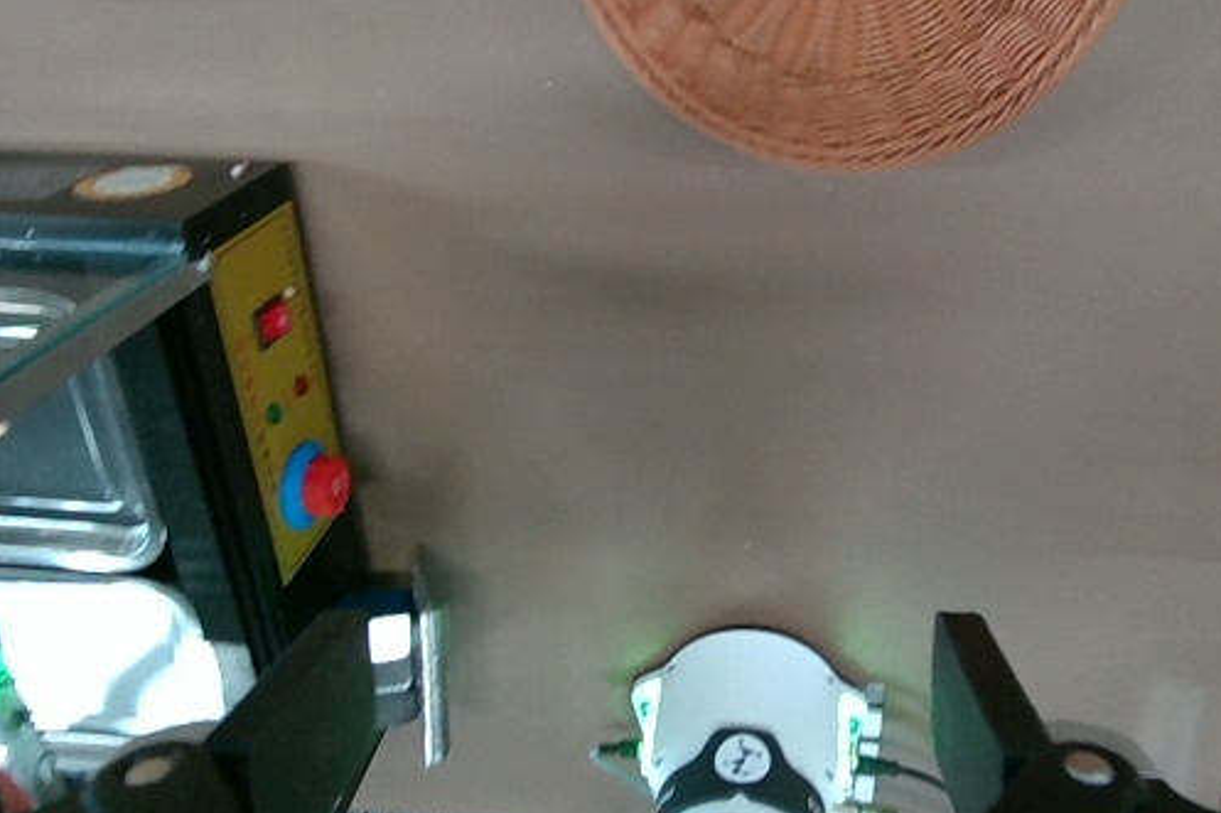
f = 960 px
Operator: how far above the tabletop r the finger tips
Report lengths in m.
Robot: 0.438 metres
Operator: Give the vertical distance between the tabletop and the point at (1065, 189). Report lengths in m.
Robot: 0.000 metres
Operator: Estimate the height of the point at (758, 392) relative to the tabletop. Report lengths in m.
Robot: 0.000 metres
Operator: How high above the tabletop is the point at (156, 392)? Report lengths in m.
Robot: 0.134 metres
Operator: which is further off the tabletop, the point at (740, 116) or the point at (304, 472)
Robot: the point at (304, 472)
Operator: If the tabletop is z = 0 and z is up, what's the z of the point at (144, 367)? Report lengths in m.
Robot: 0.133 metres
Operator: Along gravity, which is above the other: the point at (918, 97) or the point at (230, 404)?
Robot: the point at (230, 404)
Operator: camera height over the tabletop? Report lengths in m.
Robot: 0.560 metres
